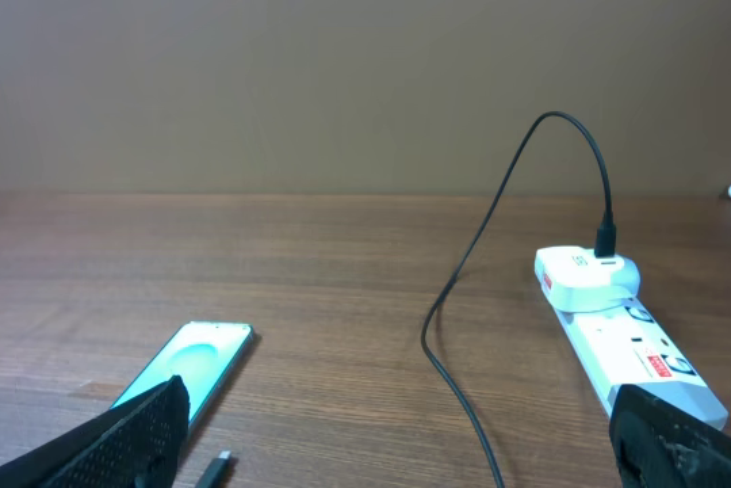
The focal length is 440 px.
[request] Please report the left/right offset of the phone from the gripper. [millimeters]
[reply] left by 162
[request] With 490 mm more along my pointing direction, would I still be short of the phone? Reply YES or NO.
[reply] NO
